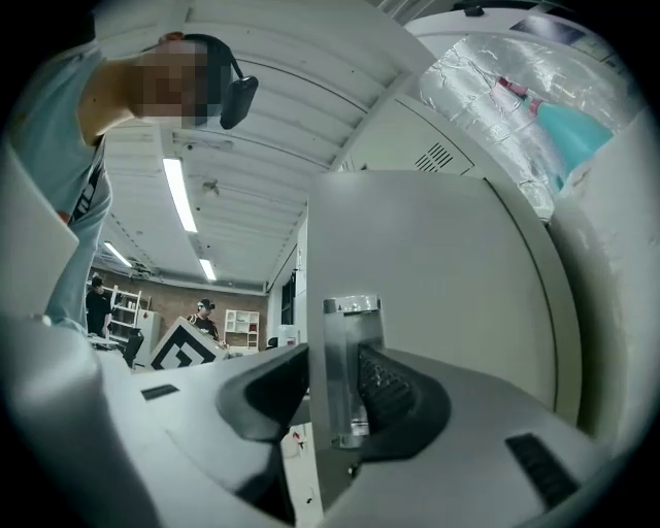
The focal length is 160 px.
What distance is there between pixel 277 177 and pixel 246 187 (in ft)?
1.443

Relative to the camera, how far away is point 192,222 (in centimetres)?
157.1

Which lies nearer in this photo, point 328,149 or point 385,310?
point 385,310

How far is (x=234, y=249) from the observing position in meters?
2.839

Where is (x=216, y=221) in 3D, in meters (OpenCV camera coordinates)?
(-1.864, -0.696, 2.135)

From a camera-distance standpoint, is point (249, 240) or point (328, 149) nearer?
point (328, 149)

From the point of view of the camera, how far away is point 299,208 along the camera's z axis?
2.143 metres

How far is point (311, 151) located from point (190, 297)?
4550 mm

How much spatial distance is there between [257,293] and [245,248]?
5.857ft

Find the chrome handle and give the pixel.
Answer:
(351,366)

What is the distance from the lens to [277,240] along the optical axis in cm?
277.1

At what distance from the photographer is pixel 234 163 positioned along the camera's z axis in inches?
55.59

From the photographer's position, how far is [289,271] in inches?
131.42

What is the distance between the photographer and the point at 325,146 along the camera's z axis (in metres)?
1.395

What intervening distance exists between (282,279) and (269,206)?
2.105 metres

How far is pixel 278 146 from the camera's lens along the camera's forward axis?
1.343 m

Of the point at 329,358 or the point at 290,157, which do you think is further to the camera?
the point at 290,157

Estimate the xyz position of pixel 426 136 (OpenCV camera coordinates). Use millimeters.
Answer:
(202, -273, 246)
